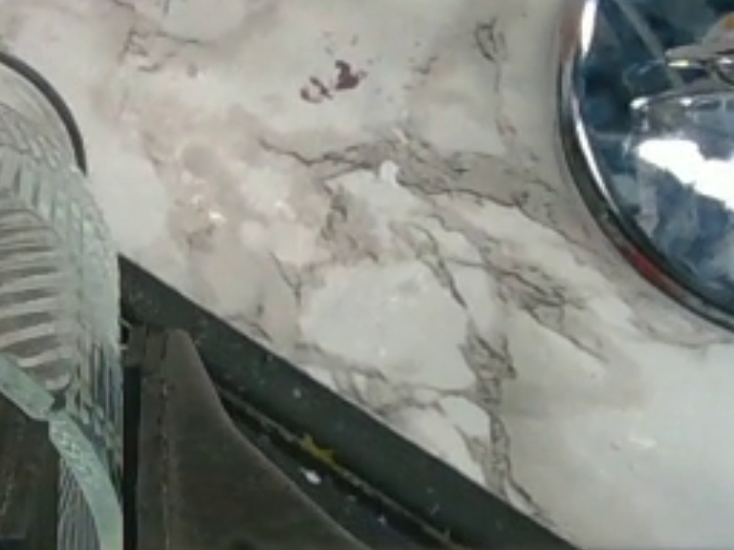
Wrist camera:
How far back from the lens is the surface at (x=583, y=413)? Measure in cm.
Maybe 36.1 cm.

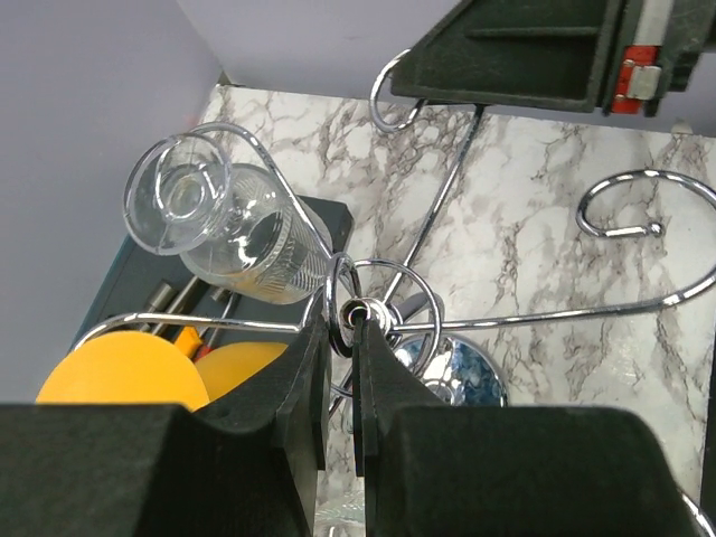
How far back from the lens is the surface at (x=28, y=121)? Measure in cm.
Maybe 47.2 cm.

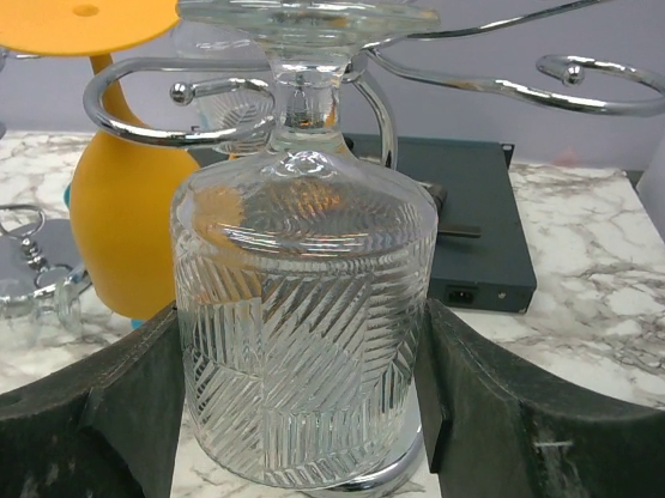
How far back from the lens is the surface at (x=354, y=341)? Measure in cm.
Maybe 10.5 cm.

